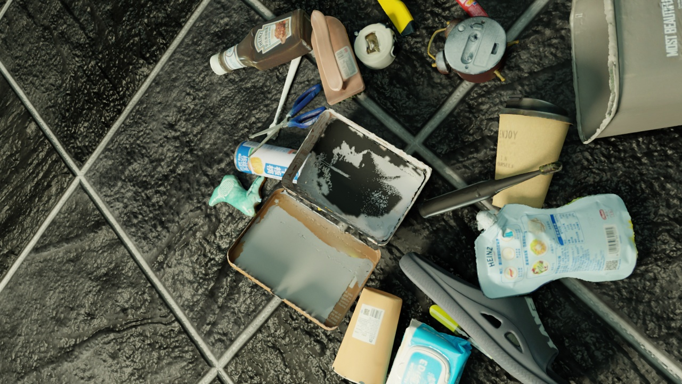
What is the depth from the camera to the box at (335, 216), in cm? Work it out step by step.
Edges: (384, 140), (278, 297)
Actual size across the view ≈ 26.5 cm
Size in pixels = √((384 − 278)² + (297 − 140)²) = 189 px
Focal length ≈ 490 px
Distance from the camera = focal length × actual size / size in pixels = 490 × 26.5 / 189 = 68.7 cm
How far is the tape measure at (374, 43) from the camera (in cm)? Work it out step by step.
Edges: (374, 23), (374, 69)
Actual size across the view ≈ 7.1 cm
Size in pixels = 69 − 23 = 46 px
Distance from the camera = focal length × actual size / size in pixels = 490 × 7.1 / 46 = 75.6 cm
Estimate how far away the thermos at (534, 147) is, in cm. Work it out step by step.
Edges: (536, 98), (527, 205)
Actual size across the view ≈ 13.8 cm
Size in pixels = √((536 − 527)² + (205 − 98)²) = 107 px
Distance from the camera = focal length × actual size / size in pixels = 490 × 13.8 / 107 = 63.2 cm
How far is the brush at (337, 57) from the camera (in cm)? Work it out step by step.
Edges: (314, 10), (341, 101)
Actual size across the view ≈ 14.8 cm
Size in pixels = √((341 − 314)² + (101 − 10)²) = 95 px
Distance from the camera = focal length × actual size / size in pixels = 490 × 14.8 / 95 = 76.3 cm
